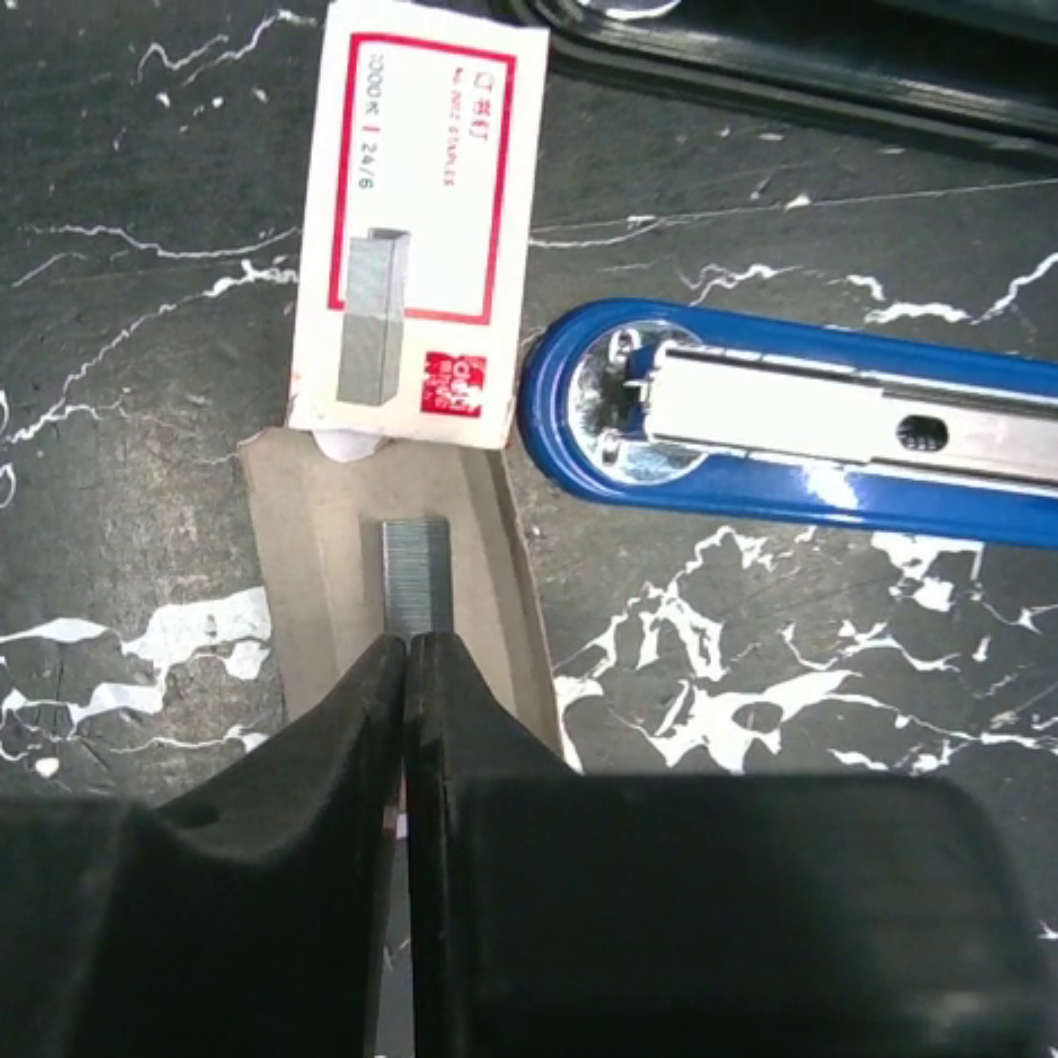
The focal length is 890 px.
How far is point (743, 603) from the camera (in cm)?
17.1
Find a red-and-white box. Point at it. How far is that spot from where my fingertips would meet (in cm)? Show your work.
Where the fingertips would meet: pixel (408, 649), depth ≈ 14.9 cm
Red-and-white box: pixel (427, 111), depth ≈ 14.1 cm
Ahead = object depth - fingertip depth = 14.1 - 14.9 = -0.8 cm
Right of the fingertips ≈ 0.3 cm
Down from the fingertips ≈ -8.7 cm
Straight-line distance = sqrt(ahead^2 + right^2 + down^2) = sqrt((-0.8)^2 + 0.3^2 + (-8.7)^2) = 8.7 cm
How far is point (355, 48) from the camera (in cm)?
13.8
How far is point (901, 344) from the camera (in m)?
0.158
